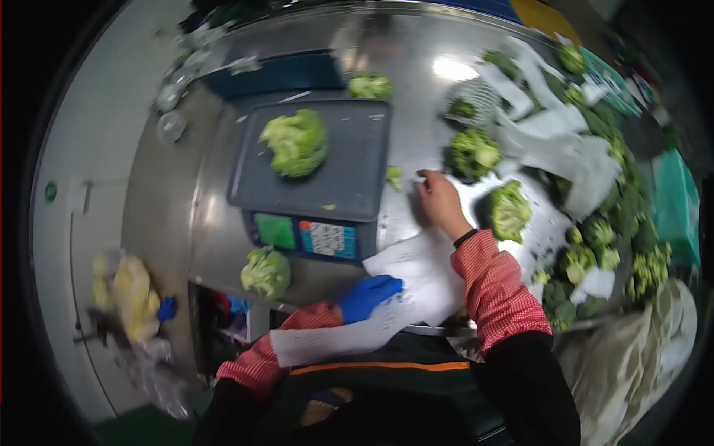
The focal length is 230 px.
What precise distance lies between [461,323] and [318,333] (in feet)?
1.134

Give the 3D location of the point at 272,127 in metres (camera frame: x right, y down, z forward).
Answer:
(-0.154, -0.162, 0.305)

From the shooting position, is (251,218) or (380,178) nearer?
(380,178)

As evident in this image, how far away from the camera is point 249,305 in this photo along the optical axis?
0.944 meters

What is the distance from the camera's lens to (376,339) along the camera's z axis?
0.323 m

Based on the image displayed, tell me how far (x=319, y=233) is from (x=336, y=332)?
0.215 m

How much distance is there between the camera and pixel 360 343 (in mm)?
308

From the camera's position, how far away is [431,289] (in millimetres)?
419

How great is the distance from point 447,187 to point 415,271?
171 mm

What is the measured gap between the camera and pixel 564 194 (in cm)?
40.4

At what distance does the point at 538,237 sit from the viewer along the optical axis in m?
0.466

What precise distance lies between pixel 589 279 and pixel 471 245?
34.0cm

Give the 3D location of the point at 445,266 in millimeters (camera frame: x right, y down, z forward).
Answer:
(150, 70, 444)

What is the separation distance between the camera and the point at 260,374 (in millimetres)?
247

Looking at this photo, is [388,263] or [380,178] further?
[388,263]

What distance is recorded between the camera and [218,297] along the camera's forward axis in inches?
38.26

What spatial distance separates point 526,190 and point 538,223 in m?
0.091

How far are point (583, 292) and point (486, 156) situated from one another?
1.247 ft

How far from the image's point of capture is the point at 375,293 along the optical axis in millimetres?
336

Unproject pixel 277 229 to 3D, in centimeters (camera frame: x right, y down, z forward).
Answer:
(-20.4, -0.4, 46.7)
